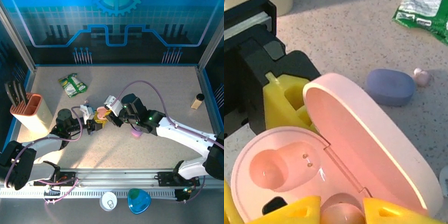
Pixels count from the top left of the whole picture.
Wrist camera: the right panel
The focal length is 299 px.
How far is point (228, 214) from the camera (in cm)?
10.3
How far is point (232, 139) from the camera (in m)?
0.337
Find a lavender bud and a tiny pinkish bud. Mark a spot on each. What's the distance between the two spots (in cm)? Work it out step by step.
Lavender bud: pixel (391, 86), depth ≈ 35.2 cm
Tiny pinkish bud: pixel (421, 76), depth ≈ 38.3 cm
Difference across the image ≈ 4.7 cm
Depth difference = 38.3 - 35.2 = 3.1 cm
Distance = √(difference across the image² + depth difference²) = √(4.7² + 3.1²) = 5.6 cm
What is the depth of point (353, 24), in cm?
44.2
